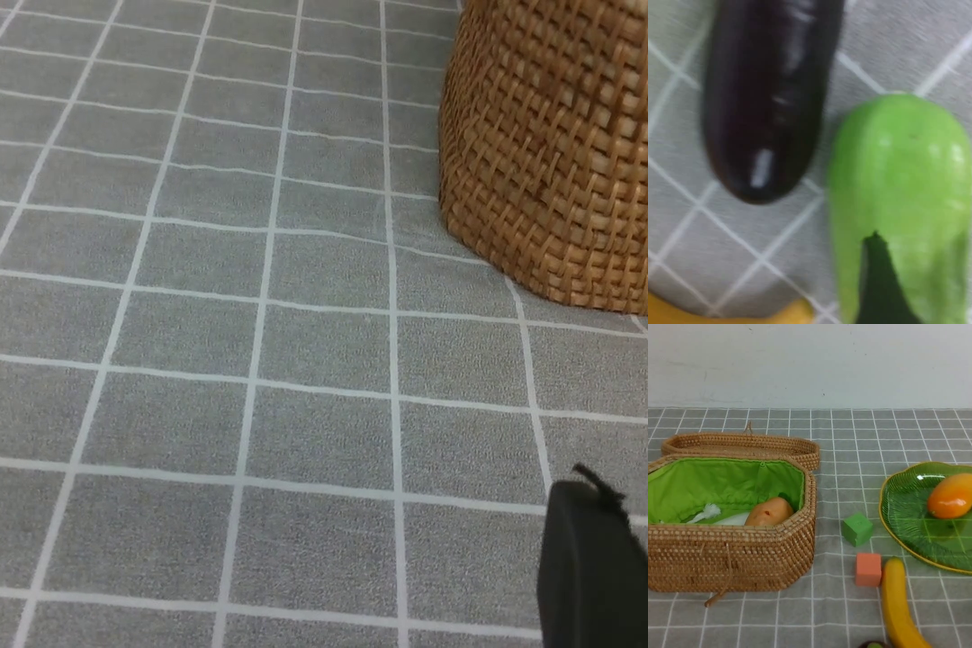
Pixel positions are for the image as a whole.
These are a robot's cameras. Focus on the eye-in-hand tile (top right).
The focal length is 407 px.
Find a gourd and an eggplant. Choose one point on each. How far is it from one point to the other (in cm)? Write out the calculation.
Gourd: at (902, 157), depth ≈ 12.4 cm
Eggplant: at (767, 98), depth ≈ 12.6 cm
Gap in the image plane ≈ 4.5 cm
Depth gap = 12.6 - 12.4 = 0.2 cm
Distance = √(gap in the image plane² + depth gap²) = √(4.5² + 0.2²) = 4.5 cm
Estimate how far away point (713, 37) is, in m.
0.13
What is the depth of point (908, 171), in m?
0.12
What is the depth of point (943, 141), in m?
0.12
